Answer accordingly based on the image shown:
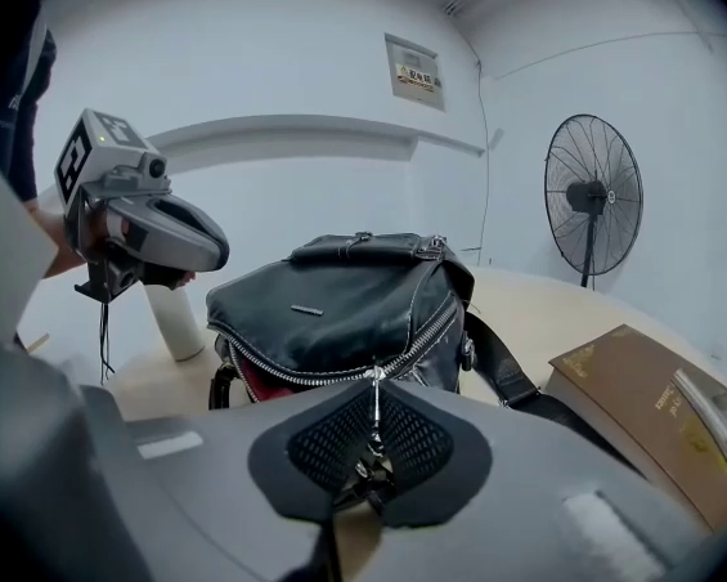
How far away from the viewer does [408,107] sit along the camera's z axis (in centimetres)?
84.7

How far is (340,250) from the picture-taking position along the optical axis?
252 mm

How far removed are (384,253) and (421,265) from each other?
0.179ft

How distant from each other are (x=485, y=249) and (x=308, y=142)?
1.384 metres

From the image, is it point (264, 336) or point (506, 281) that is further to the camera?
point (506, 281)

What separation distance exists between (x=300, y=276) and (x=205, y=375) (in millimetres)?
198

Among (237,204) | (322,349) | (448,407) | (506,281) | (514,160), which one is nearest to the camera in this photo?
(448,407)

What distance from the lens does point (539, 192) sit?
88.0cm

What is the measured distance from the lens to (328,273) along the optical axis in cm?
22.5

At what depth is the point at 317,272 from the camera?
233mm

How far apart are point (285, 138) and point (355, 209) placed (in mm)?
539

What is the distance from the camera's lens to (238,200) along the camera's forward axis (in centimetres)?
82.1

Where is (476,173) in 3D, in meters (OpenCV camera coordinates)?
(0.811, -0.857, 1.135)

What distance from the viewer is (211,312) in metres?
0.160

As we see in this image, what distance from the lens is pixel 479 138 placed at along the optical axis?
104.5cm

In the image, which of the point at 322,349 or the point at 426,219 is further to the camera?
the point at 426,219

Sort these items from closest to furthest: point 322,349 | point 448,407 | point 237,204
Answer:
point 448,407 → point 322,349 → point 237,204

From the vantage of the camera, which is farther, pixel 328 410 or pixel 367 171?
pixel 367 171

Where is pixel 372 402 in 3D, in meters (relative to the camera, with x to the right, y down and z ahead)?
(0.004, 0.061, 0.098)

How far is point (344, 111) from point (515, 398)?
1190 millimetres

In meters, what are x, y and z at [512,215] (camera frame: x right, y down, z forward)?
(1.027, -0.522, 1.070)

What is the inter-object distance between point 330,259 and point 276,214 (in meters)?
0.836

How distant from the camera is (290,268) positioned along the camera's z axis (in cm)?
24.9
